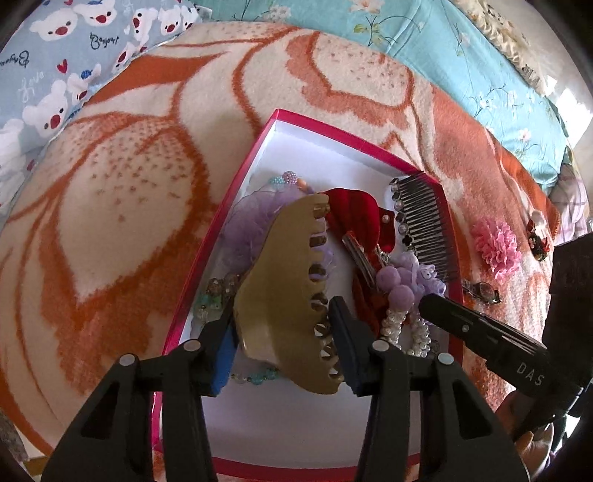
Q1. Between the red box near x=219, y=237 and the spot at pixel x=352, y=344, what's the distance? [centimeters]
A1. 10.1 centimeters

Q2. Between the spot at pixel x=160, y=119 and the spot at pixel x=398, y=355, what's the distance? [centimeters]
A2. 28.4 centimeters

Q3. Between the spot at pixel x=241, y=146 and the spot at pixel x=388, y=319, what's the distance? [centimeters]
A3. 19.6 centimeters

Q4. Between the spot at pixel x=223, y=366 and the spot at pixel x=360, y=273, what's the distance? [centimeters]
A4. 11.7 centimeters

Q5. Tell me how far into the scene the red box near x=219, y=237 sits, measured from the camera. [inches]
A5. 5.5 inches

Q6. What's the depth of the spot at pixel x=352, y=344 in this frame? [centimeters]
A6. 8.0 centimeters

